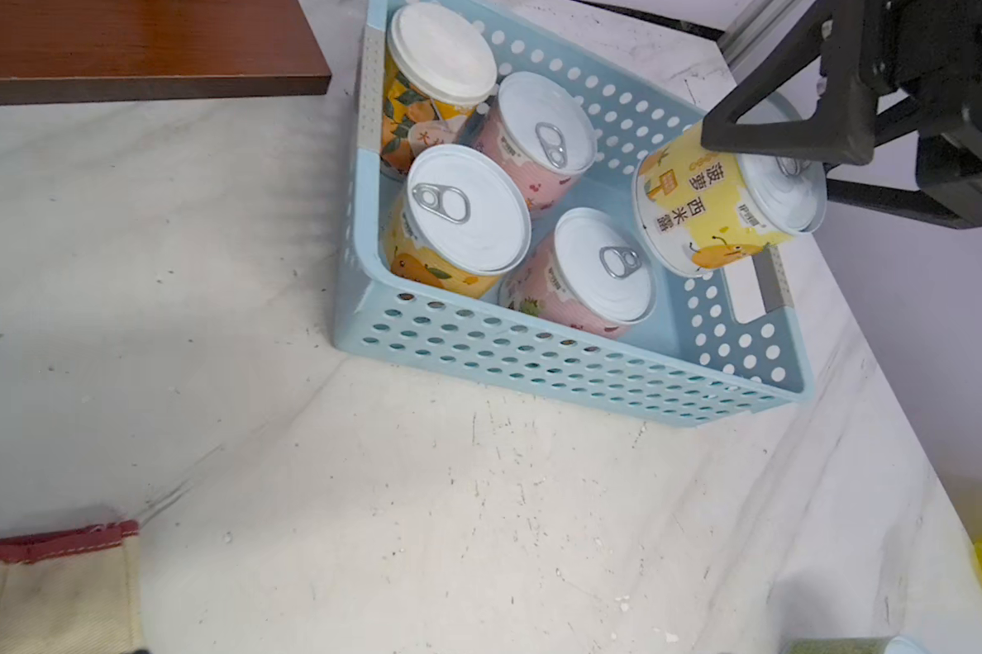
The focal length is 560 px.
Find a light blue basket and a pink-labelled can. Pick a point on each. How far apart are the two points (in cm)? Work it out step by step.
Light blue basket: pixel (652, 385), depth ≈ 32.5 cm
Pink-labelled can: pixel (586, 281), depth ≈ 31.6 cm
Gap in the image plane ≈ 6.9 cm
Depth gap = 32.5 - 31.6 = 0.9 cm
Straight-line distance = √(gap in the image plane² + depth gap²) = √(6.9² + 0.9²) = 7.0 cm
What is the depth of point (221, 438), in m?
0.263
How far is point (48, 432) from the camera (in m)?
0.234
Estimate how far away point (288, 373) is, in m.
0.288
